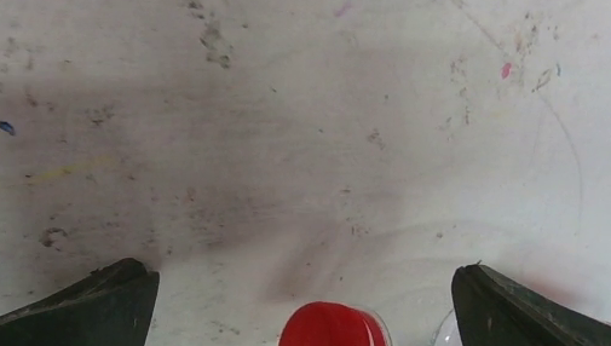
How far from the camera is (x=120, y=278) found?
0.12 meters

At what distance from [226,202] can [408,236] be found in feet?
0.25

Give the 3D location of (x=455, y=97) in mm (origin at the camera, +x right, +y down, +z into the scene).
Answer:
(49, -25, 173)

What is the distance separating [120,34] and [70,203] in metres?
0.04

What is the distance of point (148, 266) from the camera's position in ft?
0.49

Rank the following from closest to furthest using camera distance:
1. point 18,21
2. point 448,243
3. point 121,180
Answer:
point 18,21 < point 121,180 < point 448,243

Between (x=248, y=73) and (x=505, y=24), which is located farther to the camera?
(x=505, y=24)

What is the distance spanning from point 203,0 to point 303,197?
6.7 cm

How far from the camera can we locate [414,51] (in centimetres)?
15.7

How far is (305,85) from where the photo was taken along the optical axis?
0.479 ft

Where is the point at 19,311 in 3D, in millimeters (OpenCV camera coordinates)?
(-55, 27, 100)

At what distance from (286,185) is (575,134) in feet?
0.42

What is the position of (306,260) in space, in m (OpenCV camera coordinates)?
(0.000, 0.030, 0.178)

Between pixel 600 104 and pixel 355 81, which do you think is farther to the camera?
pixel 600 104

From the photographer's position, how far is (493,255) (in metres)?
0.23

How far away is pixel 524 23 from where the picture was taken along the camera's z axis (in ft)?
0.56

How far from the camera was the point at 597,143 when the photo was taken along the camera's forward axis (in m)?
0.22

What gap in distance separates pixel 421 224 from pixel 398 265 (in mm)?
19

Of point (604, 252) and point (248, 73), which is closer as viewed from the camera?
point (248, 73)

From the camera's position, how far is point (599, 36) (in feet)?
0.62

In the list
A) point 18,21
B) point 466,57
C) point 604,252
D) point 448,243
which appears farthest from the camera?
point 604,252

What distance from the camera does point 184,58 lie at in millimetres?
128

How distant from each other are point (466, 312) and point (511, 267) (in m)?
0.12
